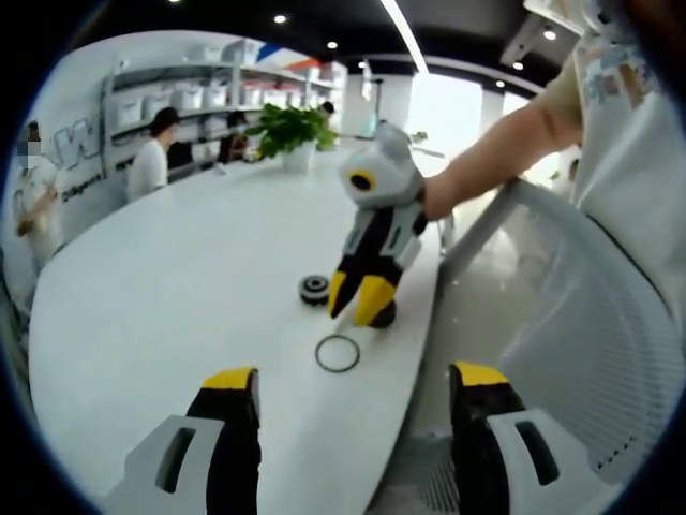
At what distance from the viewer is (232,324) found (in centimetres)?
23.4

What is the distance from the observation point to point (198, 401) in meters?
0.064

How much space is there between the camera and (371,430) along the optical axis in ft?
0.499

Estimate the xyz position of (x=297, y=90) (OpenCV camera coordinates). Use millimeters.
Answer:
(-803, -2665, 2703)

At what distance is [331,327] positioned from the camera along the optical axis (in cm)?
24.5

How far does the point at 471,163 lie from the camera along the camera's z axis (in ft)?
0.852

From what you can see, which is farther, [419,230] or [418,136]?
[418,136]

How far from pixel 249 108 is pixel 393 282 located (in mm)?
2776

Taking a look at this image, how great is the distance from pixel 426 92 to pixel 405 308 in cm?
535.4

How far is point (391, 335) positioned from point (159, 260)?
0.429 m

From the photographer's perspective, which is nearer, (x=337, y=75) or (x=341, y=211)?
(x=341, y=211)

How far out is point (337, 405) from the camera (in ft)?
0.563

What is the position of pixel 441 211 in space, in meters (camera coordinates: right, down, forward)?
(0.118, -0.067, 0.273)

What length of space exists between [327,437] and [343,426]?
0.055ft

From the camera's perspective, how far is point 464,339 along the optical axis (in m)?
0.251

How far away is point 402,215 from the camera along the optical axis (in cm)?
22.1
